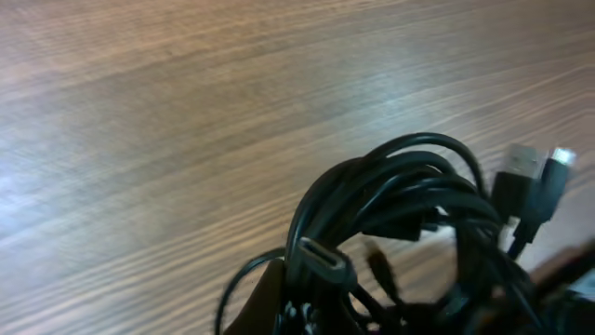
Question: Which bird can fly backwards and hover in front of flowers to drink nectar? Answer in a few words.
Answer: The hummingbird

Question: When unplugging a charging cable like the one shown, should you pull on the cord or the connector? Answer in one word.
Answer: Connector

Question: What's the distance from my viewpoint to the surface at column 515, row 54 in inches?
Answer: 12.8 in.

Question: Looking at this photo, what's the depth of the surface at column 41, row 155 in inches?
Answer: 7.7 in.

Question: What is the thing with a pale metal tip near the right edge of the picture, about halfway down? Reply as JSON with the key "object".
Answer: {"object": "cable connector"}

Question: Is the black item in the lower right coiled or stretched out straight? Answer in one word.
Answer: Coiled

